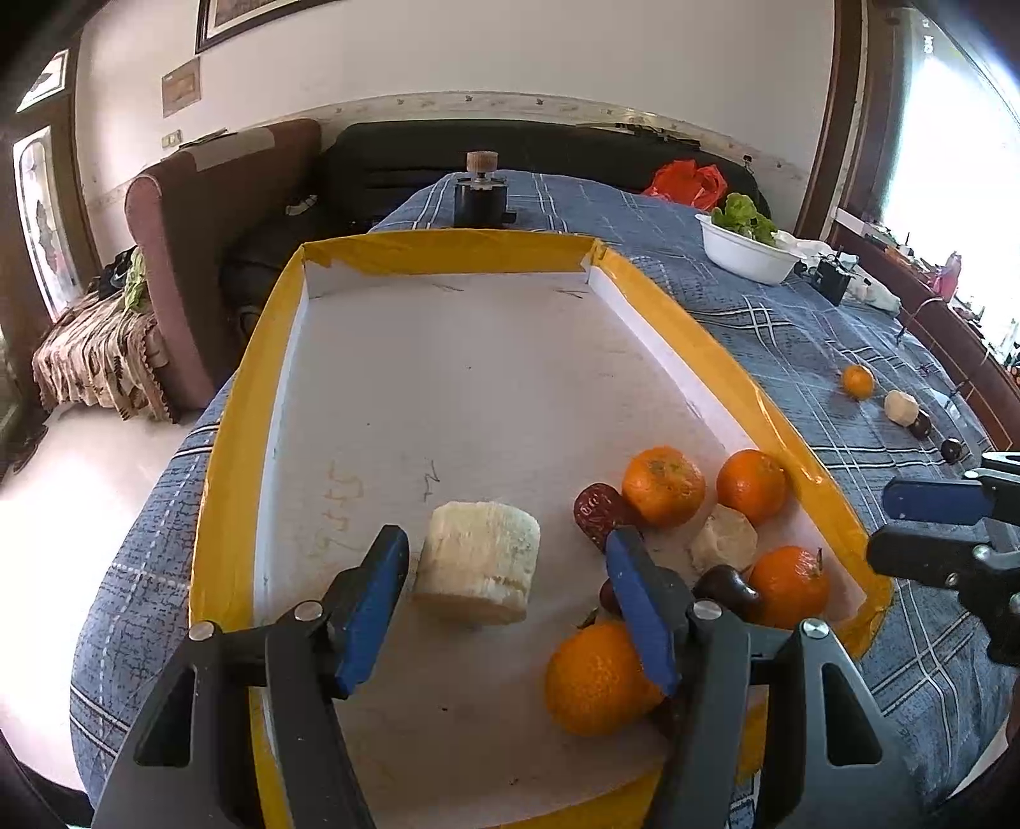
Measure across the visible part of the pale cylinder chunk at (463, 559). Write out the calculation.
Real size ≈ 3.5 cm
Edge pixels: (421, 550), (534, 574)
Size in the image = √((534 − 421)² + (574 − 550)²) = 116 px
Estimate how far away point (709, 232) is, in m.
0.377
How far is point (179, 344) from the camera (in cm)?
92.8
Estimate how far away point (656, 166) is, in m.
1.240
